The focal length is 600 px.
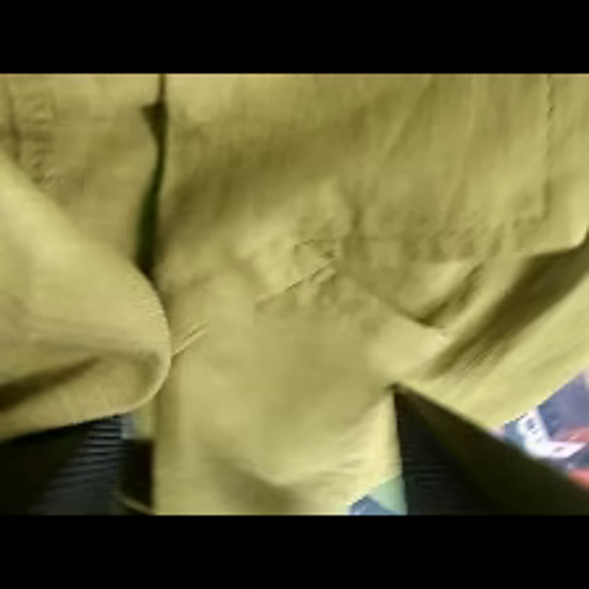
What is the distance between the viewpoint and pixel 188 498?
0.483ft

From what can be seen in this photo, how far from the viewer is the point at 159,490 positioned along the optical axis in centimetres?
14.4

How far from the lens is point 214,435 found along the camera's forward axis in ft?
0.462

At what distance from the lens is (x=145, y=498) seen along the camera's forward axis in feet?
0.463
